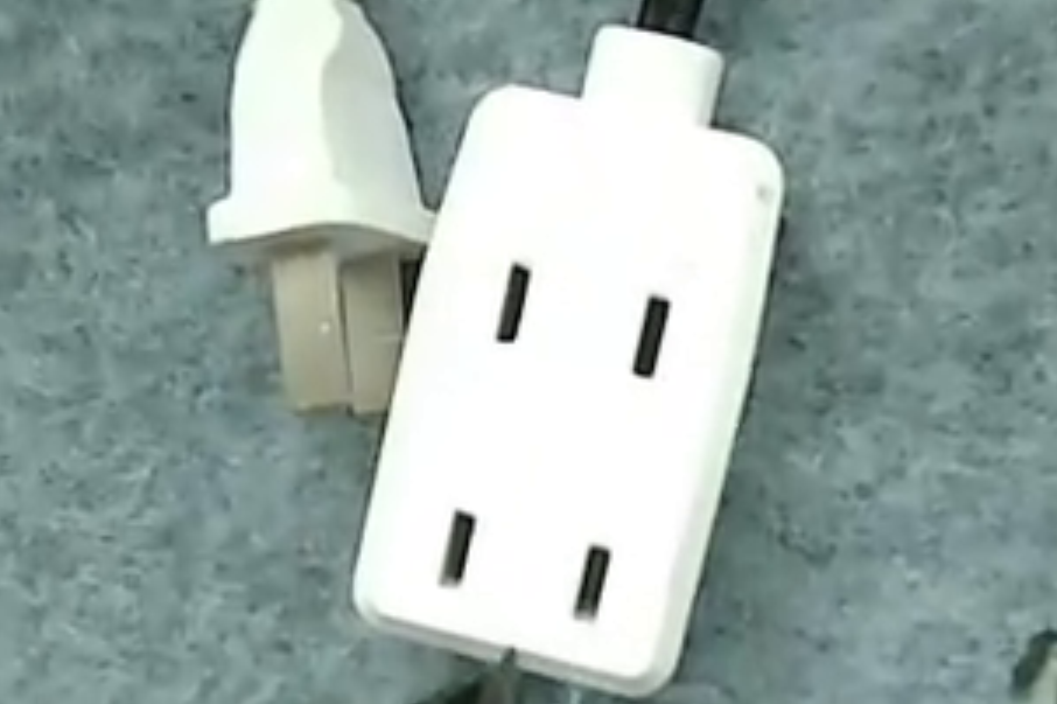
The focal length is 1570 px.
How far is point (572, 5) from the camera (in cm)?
14.8
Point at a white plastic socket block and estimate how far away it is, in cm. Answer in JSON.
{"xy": [589, 302], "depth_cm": 13.2}
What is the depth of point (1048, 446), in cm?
14.7
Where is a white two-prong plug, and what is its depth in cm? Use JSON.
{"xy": [327, 201], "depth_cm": 13.3}
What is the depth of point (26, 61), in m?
0.157
